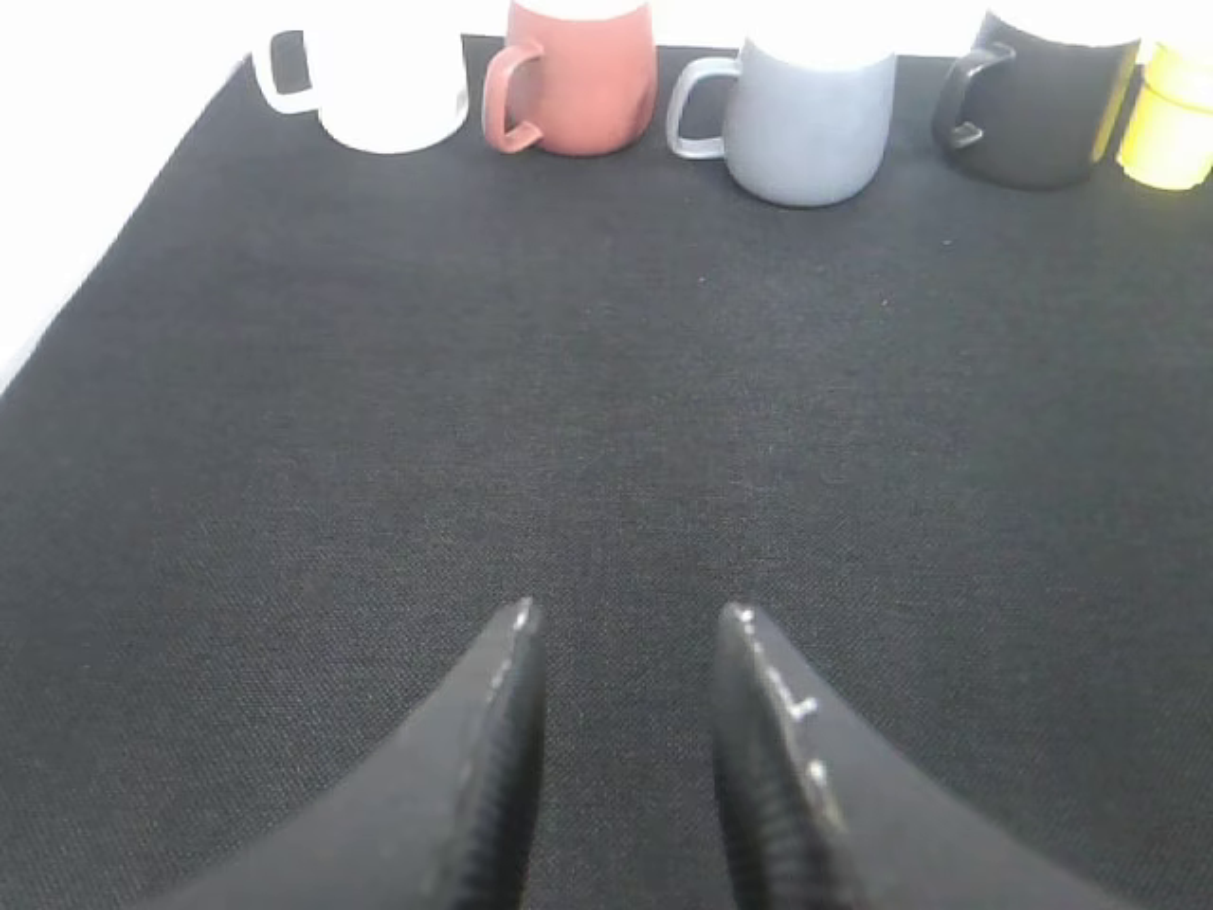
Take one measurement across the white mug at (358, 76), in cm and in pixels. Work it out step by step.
Physical size ~ 11.8 cm
Endpoints: (256, 76), (465, 76)
Size in the image = 465 - 256 = 209 px
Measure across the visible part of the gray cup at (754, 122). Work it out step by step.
Physical size ~ 12.0 cm
Endpoints: (667, 114), (888, 135)
Size in the image = sqrt((888 - 667)**2 + (135 - 114)**2) = 222 px
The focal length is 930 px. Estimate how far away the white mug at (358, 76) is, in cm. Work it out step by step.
Depth = focal length * physical size / size in the image = 930 * 11.8 / 209 = 52.5 cm
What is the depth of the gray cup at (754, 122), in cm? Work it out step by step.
Depth = focal length * physical size / size in the image = 930 * 12.0 / 222 = 50.3 cm
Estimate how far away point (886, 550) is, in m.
0.357
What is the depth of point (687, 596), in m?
0.341
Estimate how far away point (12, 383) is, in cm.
41.4
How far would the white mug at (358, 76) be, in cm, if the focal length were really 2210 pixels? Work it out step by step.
Depth = focal length * physical size / size in the image = 2210 * 11.8 / 209 = 124.8 cm
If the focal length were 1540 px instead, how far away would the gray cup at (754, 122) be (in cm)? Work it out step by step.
Depth = focal length * physical size / size in the image = 1540 * 12.0 / 222 = 83.2 cm
